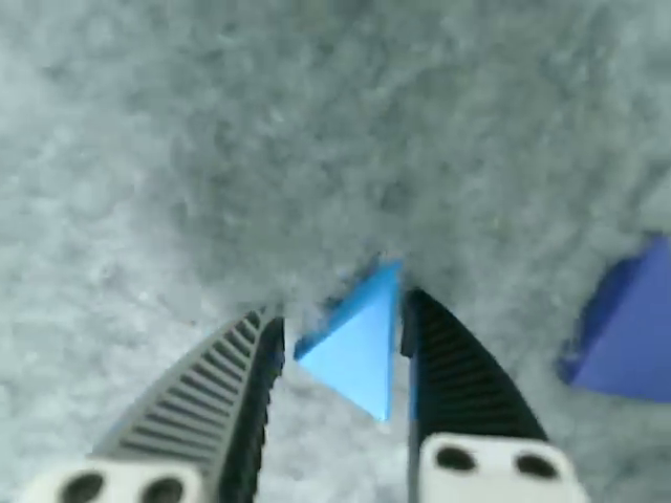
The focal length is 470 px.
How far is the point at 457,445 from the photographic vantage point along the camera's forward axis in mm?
74

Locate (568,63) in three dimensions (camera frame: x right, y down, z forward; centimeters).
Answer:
(4.5, -3.7, 9.2)

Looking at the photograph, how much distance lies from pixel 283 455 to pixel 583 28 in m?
0.129

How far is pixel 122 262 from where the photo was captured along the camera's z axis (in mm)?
108

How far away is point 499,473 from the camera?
7.0 cm

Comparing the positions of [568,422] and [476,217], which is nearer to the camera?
[476,217]

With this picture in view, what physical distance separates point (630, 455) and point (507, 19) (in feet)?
0.445

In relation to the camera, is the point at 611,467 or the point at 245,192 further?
the point at 611,467

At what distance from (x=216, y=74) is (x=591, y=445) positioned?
0.481 feet

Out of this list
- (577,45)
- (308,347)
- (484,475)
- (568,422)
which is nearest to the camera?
(484,475)

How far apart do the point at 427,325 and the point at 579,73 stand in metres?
0.060

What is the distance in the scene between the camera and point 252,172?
0.099m

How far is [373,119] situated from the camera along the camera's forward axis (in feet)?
0.314

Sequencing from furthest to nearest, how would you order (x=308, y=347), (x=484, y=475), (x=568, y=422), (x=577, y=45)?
(x=568, y=422) > (x=308, y=347) > (x=577, y=45) > (x=484, y=475)

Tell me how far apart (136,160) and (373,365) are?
7.0 centimetres

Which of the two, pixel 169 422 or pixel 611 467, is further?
pixel 611 467

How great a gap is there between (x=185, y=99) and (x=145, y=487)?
0.068 m

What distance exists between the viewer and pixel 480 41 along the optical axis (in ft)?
0.294

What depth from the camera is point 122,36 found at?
87 mm

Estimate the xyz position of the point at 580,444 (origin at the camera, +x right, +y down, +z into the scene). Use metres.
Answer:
(0.074, 0.058, 0.144)

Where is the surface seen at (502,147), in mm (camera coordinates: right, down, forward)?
(35, -22, 99)

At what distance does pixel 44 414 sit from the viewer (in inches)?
5.01

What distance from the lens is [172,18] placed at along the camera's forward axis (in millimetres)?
86
